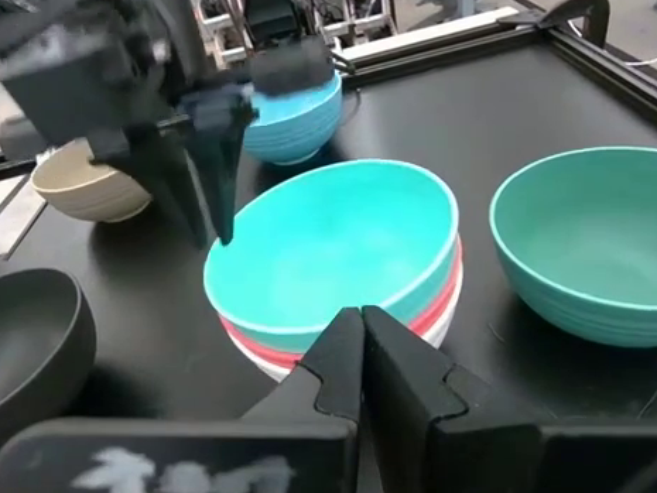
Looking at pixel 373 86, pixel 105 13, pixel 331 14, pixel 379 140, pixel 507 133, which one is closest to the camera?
pixel 105 13

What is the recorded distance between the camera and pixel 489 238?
0.393 metres

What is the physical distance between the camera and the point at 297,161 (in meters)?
0.551

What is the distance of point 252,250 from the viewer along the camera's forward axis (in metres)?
0.320

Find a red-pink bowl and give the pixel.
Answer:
(433, 310)

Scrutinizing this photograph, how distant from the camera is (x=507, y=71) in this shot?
0.629 meters

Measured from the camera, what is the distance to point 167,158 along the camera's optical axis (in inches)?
10.22

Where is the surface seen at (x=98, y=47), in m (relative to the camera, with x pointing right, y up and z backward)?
(-0.086, 0.074, -0.166)

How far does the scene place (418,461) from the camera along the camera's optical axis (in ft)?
0.211

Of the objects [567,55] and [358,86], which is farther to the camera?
[358,86]

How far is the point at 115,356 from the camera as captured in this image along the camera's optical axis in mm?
379

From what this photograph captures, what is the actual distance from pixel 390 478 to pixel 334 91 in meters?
0.478

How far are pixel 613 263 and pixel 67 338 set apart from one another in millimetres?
380

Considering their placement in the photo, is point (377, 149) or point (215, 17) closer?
point (377, 149)

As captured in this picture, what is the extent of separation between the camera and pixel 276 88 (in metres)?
0.214

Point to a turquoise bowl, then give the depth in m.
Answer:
(334, 252), 0.338 m

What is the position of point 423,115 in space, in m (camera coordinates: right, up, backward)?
(0.120, 0.167, -0.585)

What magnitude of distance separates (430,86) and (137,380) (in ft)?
1.737

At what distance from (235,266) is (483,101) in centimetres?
42.4
